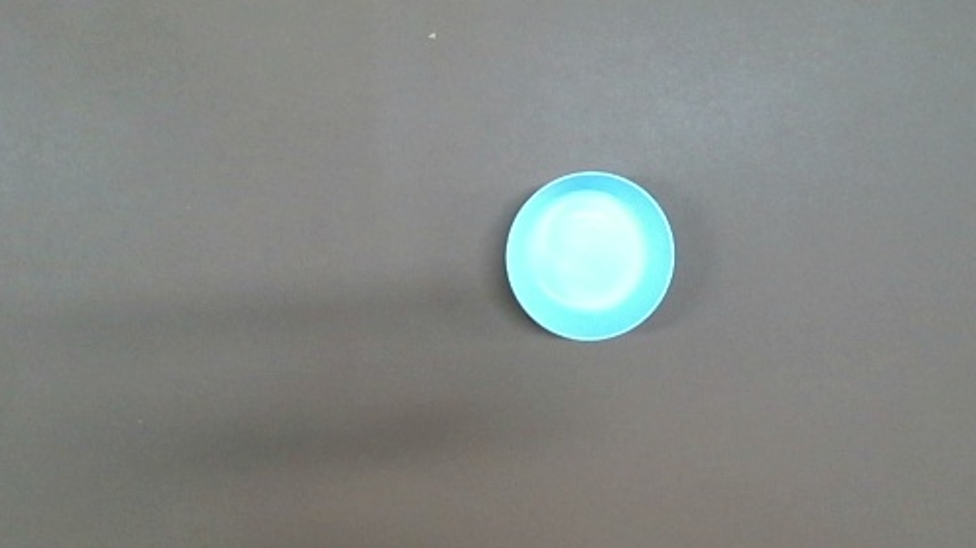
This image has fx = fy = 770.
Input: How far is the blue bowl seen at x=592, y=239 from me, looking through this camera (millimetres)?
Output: 580 millimetres
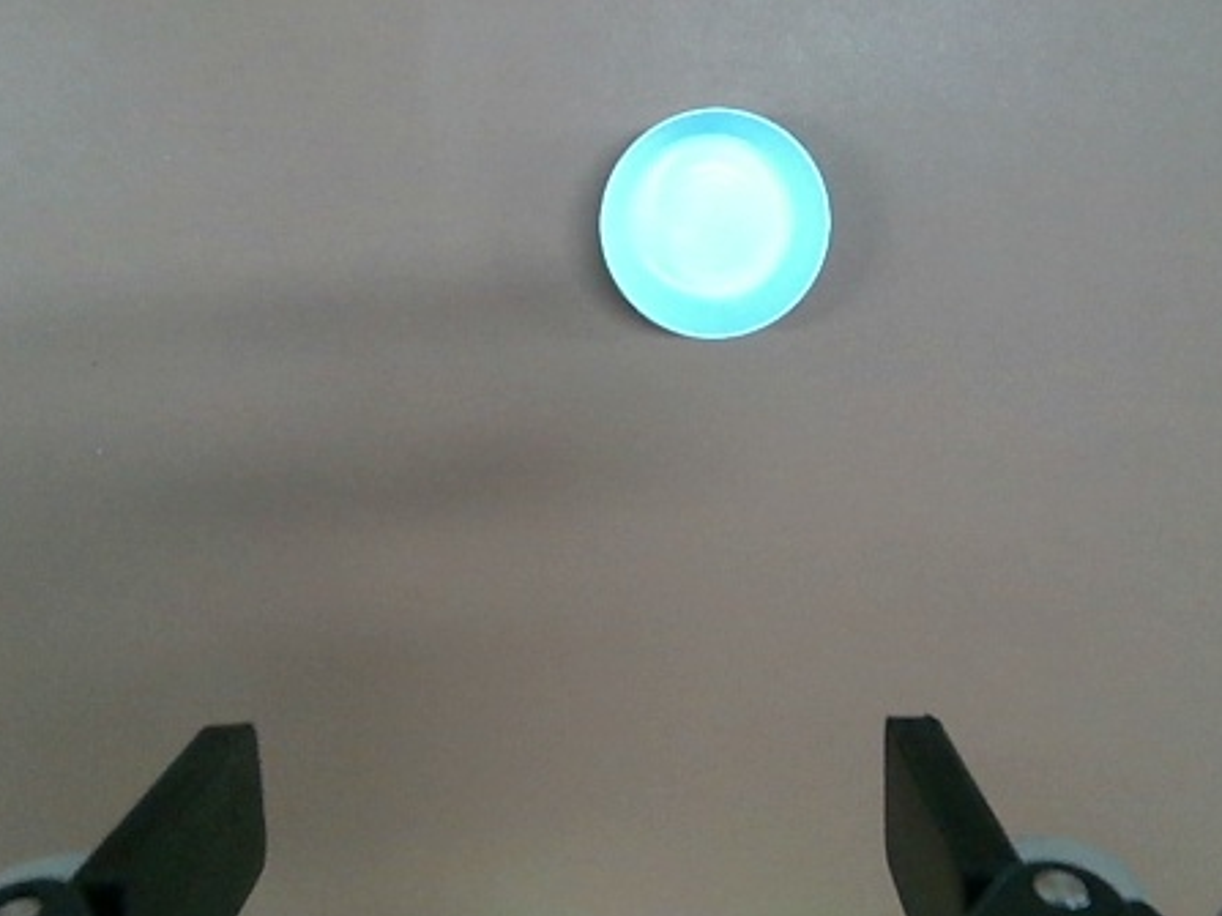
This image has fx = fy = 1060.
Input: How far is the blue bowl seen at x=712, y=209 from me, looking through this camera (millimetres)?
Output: 591 millimetres
